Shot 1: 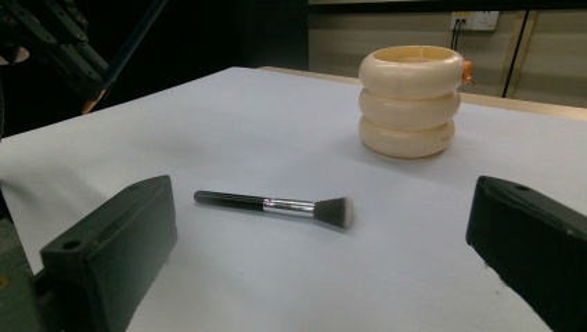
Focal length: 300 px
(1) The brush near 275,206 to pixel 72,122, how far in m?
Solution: Around 0.469 m.
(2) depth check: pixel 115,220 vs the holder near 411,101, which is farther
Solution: The holder near 411,101.
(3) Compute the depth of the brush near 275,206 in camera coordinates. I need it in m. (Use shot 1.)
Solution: Around 0.259 m.
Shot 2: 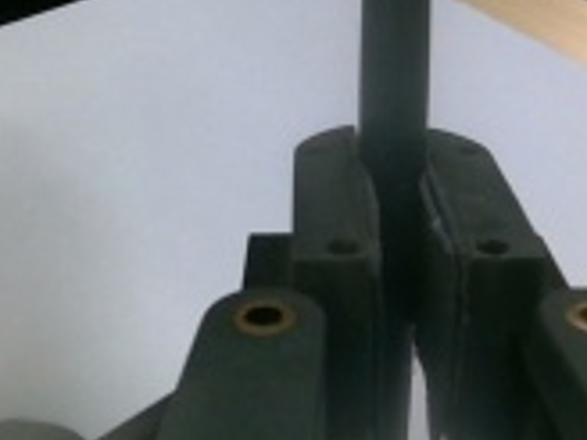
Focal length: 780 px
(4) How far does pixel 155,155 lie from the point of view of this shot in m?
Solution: Around 0.415 m.
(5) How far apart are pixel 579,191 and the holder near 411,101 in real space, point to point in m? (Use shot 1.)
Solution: Around 0.155 m.
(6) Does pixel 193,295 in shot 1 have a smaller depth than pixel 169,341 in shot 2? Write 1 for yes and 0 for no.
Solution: 1
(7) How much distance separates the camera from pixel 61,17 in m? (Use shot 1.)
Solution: Around 0.237 m.
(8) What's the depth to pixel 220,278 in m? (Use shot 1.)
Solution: Around 0.210 m.
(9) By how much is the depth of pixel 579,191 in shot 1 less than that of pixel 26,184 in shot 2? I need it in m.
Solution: 0.159 m.
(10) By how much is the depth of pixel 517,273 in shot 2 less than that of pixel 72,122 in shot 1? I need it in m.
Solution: 0.456 m.
